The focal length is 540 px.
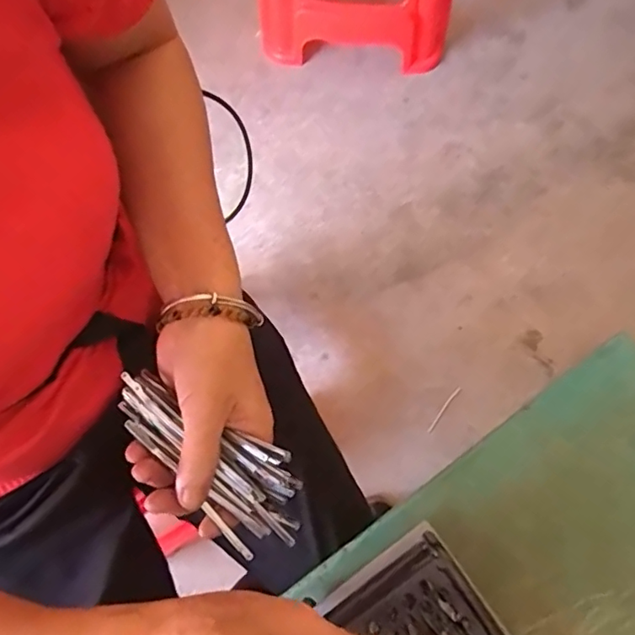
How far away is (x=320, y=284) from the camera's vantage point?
111.0 cm

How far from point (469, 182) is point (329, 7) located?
0.453 meters

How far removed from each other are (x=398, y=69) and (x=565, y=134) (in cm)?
40.6

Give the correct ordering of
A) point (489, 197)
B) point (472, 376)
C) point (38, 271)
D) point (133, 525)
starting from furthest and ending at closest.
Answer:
point (489, 197) → point (472, 376) → point (133, 525) → point (38, 271)

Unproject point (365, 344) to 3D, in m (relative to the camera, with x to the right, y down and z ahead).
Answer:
(0.092, 0.053, 1.051)

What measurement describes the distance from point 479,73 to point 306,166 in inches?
16.92

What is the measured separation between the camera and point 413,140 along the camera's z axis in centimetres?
116.2

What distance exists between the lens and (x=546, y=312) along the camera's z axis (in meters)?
1.105

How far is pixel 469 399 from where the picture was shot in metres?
1.006

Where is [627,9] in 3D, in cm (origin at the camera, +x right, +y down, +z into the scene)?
(72.4, -71.8, 126.5)

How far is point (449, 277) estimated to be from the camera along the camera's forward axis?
1091mm

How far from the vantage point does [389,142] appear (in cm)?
117.7

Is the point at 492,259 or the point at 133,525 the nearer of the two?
the point at 133,525

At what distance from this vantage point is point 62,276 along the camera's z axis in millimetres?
299

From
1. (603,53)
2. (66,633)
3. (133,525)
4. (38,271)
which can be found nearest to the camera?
(66,633)

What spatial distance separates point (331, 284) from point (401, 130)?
37.3 centimetres

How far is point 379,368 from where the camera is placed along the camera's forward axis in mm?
1030

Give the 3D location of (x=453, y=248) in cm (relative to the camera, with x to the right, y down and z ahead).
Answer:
(27.6, -13.9, 110.0)

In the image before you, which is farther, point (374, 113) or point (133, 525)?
point (374, 113)

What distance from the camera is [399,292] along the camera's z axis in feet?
3.591

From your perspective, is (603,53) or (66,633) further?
(603,53)

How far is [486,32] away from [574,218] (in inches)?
20.83

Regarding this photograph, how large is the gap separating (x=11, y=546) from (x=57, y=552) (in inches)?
1.27
